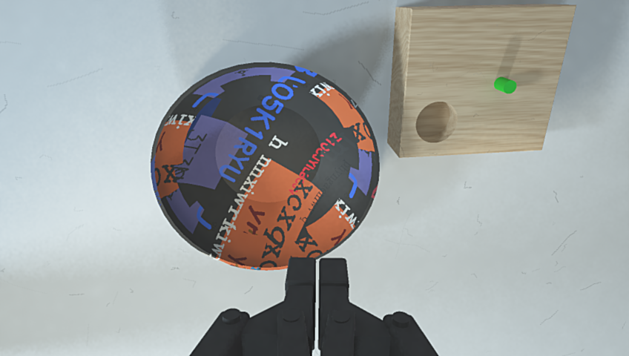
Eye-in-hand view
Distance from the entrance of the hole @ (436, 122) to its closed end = 9 mm
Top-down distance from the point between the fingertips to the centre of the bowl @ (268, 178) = 22 mm
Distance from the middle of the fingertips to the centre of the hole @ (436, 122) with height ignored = 74 mm
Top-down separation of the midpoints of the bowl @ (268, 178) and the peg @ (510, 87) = 115 mm
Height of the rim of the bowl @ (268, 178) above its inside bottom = 28 mm
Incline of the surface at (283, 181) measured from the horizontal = 0°
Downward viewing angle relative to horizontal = 65°
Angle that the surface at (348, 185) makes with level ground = 49°
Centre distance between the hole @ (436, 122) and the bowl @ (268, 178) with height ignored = 83 mm
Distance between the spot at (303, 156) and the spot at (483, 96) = 91 mm
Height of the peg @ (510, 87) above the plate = 9 mm
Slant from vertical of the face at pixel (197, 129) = 46°
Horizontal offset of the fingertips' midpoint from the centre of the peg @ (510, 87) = 107 mm
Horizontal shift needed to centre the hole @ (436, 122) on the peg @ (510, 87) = 33 mm
